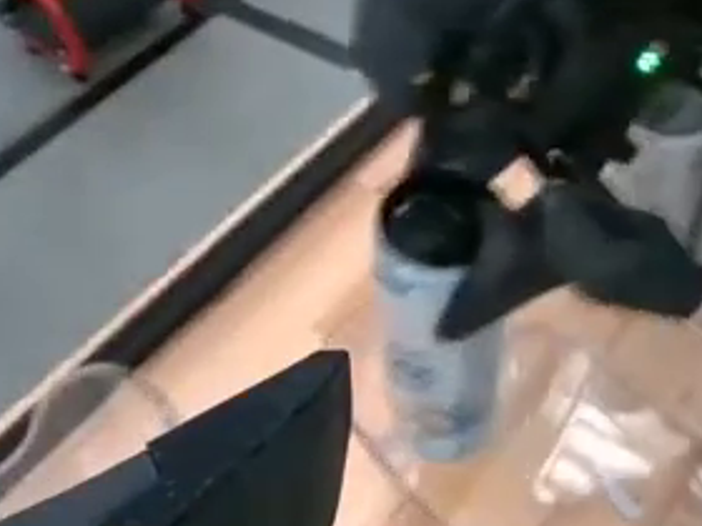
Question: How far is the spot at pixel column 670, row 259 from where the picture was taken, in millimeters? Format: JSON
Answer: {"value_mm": 240}

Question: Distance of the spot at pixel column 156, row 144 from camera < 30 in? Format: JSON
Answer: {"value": false}

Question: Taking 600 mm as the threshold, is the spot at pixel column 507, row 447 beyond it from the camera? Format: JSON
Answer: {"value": false}

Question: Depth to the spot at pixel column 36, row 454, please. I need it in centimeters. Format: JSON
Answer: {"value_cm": 52.9}

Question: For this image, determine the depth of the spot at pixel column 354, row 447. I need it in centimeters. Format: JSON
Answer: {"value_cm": 49.6}

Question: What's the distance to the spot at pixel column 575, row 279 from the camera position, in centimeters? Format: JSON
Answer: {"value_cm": 24.9}

